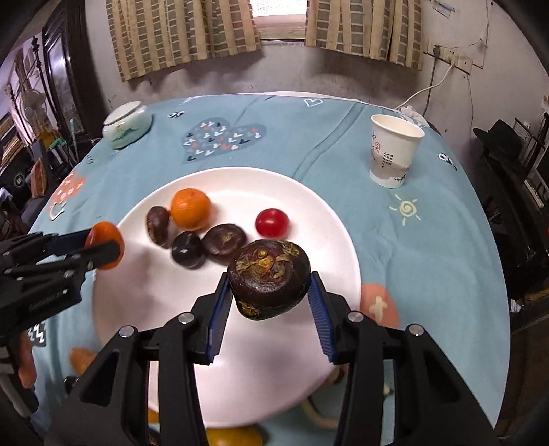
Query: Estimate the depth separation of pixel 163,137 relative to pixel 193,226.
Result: 172 mm
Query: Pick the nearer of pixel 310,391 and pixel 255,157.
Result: Pixel 310,391
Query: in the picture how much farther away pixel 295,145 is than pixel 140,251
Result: 111 mm
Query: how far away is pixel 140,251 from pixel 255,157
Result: 206 mm
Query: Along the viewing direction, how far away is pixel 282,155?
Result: 302 mm
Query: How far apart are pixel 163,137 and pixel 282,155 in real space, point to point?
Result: 268 mm
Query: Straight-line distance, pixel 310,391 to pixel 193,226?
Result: 180 mm
